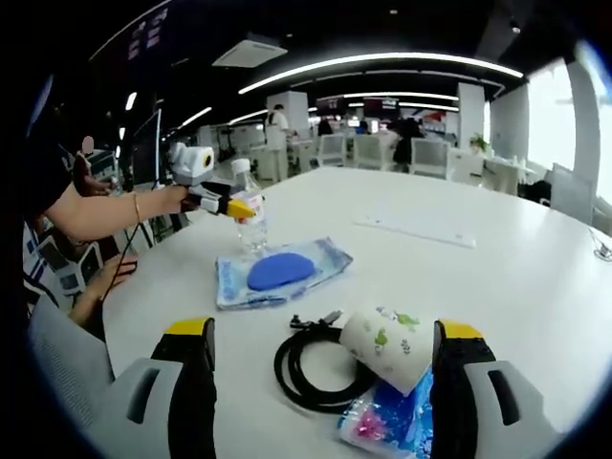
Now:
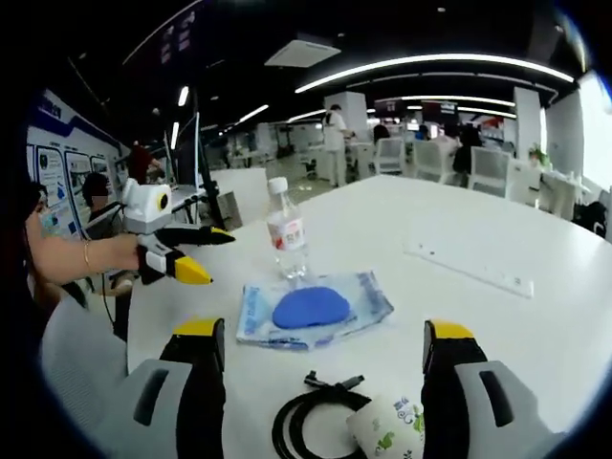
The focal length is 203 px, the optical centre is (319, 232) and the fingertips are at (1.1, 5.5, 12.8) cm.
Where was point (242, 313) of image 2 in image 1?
[219, 283]
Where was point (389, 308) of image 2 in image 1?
[349, 259]
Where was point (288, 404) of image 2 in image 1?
[282, 348]
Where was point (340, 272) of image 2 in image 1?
[300, 240]
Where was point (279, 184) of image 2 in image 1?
[242, 164]
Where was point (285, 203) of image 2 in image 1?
[247, 181]
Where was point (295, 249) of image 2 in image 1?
[256, 224]
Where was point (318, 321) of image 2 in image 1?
[289, 280]
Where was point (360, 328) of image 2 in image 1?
[327, 278]
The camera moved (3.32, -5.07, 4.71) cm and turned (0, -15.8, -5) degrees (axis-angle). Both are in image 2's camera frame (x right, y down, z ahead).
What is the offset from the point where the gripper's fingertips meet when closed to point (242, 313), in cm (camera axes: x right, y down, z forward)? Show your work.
Match in image 1: (219, 283)
Lens distortion: too large to triangulate
Estimated depth: about 26.2 cm
Right of the camera: about -11.1 cm
Down from the camera: about 11.7 cm
Offset = (right, down, depth) - fingertips = (-11.1, 11.7, 26.2) - (1.1, 5.5, 12.8) = (-12.2, 6.2, 13.4) cm
If I closed now, would that point be between the fingertips? no
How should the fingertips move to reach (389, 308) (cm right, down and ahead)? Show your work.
Match in image 1: (349, 259)
Lens distortion: too large to triangulate
Estimated depth: about 24.0 cm
Right of the camera: about 9.1 cm
Down from the camera: about 9.8 cm
Offset = (right, down, depth) - fingertips = (9.1, 9.8, 24.0) - (1.1, 5.5, 12.8) = (8.0, 4.3, 11.2) cm
If I closed now, would that point be between the fingertips? no
